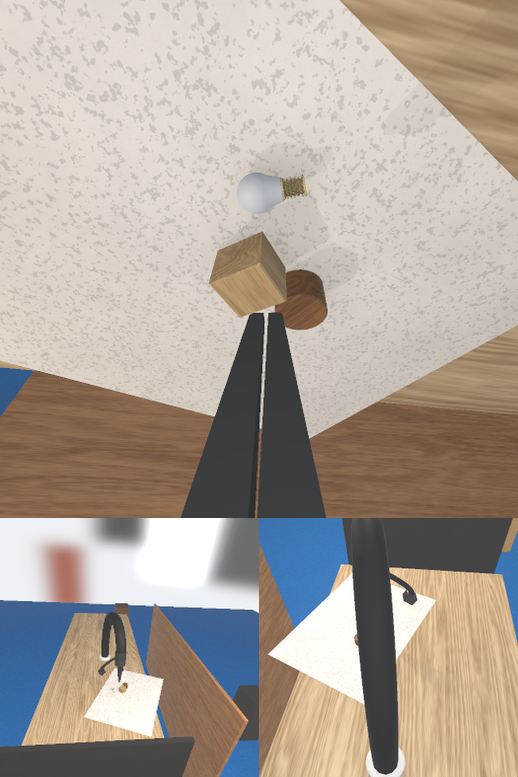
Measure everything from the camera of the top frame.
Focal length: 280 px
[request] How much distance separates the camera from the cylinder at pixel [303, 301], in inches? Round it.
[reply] 7 in
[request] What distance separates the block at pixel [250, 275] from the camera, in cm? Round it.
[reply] 16 cm
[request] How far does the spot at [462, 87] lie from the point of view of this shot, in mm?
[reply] 122 mm
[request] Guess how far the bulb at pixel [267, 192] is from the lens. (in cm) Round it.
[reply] 14 cm
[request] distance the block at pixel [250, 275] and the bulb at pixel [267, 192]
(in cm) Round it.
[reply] 5 cm
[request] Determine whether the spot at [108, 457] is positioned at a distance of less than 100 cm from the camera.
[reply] yes
